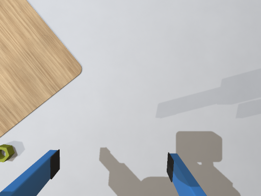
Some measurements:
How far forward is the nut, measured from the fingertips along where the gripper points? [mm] About 58 millimetres.
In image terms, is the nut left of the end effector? Yes.
